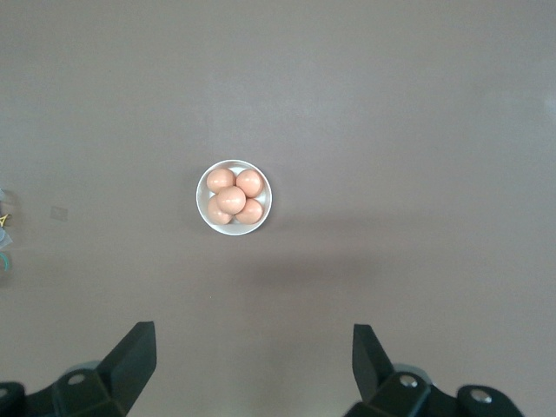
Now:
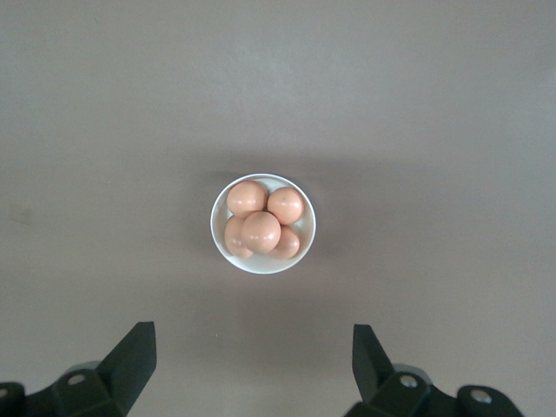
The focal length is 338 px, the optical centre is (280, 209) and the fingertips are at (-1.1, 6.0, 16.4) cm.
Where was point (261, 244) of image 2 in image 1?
[231, 206]
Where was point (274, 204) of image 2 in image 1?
[240, 181]
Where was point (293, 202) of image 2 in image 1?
[253, 179]
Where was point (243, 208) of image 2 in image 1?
[218, 185]
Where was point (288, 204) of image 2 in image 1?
[250, 180]
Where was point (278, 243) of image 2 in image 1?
[244, 207]
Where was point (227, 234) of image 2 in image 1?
[209, 208]
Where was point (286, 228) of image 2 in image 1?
[250, 199]
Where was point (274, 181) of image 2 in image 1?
[240, 167]
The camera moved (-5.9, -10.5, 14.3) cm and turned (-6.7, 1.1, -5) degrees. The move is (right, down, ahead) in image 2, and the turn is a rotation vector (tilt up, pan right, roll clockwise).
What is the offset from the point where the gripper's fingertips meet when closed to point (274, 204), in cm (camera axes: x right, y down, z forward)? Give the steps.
Match in image 1: (240, 181)
Lens distortion: small
Without the rotation = (240, 181) rotated by (6.7, -1.1, 5) degrees = (237, 137)
Parallax in y = 137 − 204 = -67 px
Pixels from centre = 137 − 209 = -72 px
Depth = (focal length × move down − pixels from centre × move ahead) / parallax = (338 × (-10.5) − (-72) × 14.3) / (-67) = (-3549 − (-1029.6)) / (-67) = -2519.4 / (-67) = 37.6 cm
Right of the camera = (x − centre x) × depth / focal length = (274 − 280) × 37.6 / 338 = -0.7 cm
Down from the camera = (y − centre y) × depth / focal length = (204 − 209) × 37.6 / 338 = -0.6 cm
From the fingertips = (right, down, depth) − fingertips = (-0.7, -0.6, 37.6) − (-1.1, 6.0, 16.4) = (0.4, -6.6, 21.2) cm
Between the fingers? no
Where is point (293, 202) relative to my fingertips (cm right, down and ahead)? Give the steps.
Match in image 1: (253, 179)
Lens distortion: small
Without the rotation = (253, 179) rotated by (6.7, -1.1, 5) degrees = (250, 136)
Parallax in y = 136 − 202 = -66 px
Pixels from centre = 136 − 209 = -73 px
Depth = (focal length × move down − pixels from centre × move ahead) / parallax = (338 × (-10.5) − (-73) × 14.3) / (-66) = (-3549 − (-1043.9)) / (-66) = -2505.1 / (-66) = 38.0 cm
Right of the camera = (x − centre x) × depth / focal length = (293 − 280) × 38.0 / 338 = 1.5 cm
Down from the camera = (y − centre y) × depth / focal length = (202 − 209) × 38.0 / 338 = -0.8 cm
From the fingertips = (right, down, depth) − fingertips = (1.5, -0.8, 38.0) − (-1.1, 6.0, 16.4) = (2.6, -6.8, 21.6) cm
Between the fingers? no
